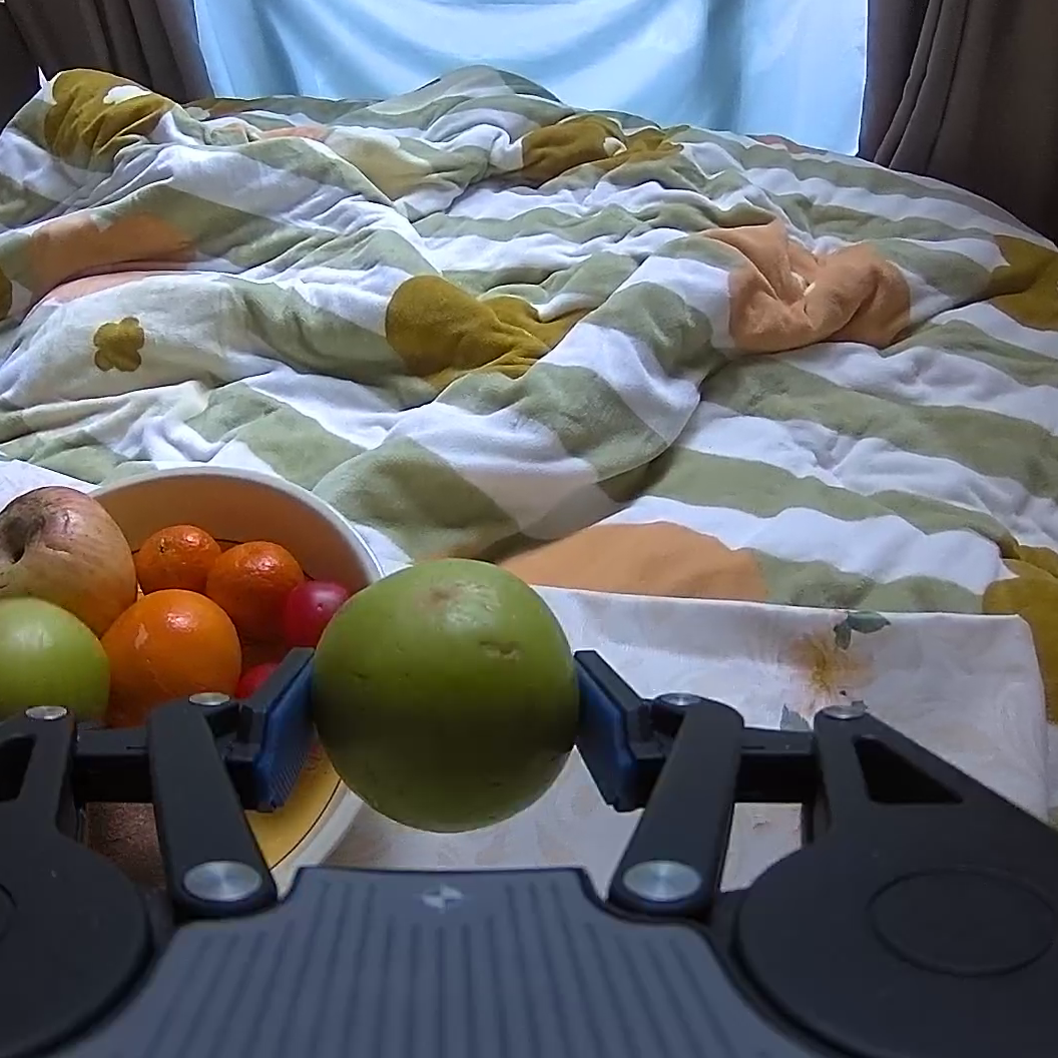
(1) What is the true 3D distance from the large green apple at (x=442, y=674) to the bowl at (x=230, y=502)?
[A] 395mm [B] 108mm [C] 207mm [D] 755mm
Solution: C
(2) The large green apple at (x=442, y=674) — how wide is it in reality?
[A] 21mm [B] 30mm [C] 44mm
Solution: C
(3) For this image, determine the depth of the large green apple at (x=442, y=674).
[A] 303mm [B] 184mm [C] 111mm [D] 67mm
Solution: C
